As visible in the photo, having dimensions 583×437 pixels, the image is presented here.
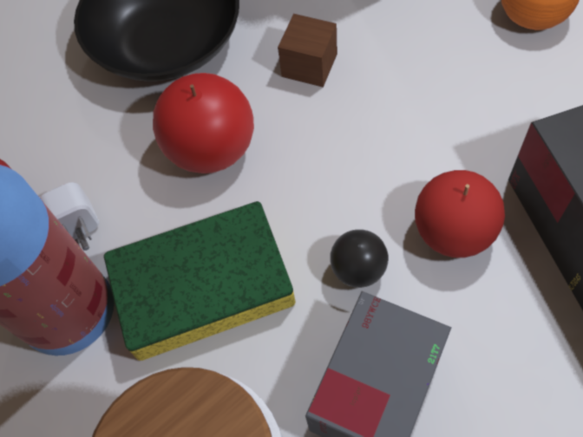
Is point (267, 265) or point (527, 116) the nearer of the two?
point (267, 265)

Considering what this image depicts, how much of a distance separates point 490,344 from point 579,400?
0.064 meters

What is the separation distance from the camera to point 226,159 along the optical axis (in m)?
0.498

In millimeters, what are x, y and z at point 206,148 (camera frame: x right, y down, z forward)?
(-59, -49, 484)

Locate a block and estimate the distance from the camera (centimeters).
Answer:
(308, 49), 53.6 centimeters

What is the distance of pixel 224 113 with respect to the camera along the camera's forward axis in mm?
482

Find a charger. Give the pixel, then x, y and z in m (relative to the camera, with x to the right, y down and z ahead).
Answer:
(72,211), at (-0.151, -0.005, 0.486)

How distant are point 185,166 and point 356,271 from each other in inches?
5.79

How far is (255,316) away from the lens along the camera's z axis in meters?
0.469

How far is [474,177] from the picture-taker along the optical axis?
0.456 metres

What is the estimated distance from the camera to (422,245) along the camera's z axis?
1.615ft

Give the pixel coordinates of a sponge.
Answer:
[198,281]

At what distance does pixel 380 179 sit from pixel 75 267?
22.8 cm

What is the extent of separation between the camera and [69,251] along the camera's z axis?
0.413 metres

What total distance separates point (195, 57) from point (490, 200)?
0.910ft

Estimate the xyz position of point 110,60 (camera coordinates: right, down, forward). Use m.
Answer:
(-0.148, -0.130, 0.574)

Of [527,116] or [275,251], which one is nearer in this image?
[275,251]

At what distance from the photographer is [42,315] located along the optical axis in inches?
16.32

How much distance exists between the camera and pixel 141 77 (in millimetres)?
540
